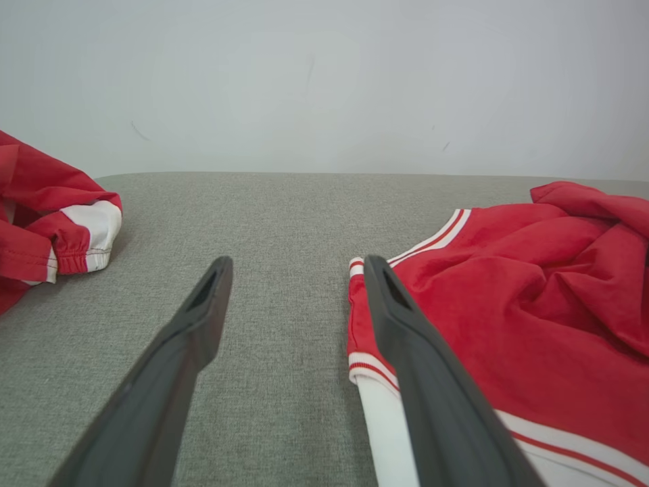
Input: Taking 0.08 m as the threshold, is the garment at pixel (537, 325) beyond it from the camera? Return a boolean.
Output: True
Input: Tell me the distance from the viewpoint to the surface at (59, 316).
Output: Around 0.20 m
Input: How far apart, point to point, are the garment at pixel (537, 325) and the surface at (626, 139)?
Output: Around 0.68 m
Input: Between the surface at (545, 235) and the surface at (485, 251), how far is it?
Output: Around 0.05 m
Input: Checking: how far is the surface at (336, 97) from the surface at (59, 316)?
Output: Around 0.49 m
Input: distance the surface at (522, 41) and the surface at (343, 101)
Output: Around 0.30 m
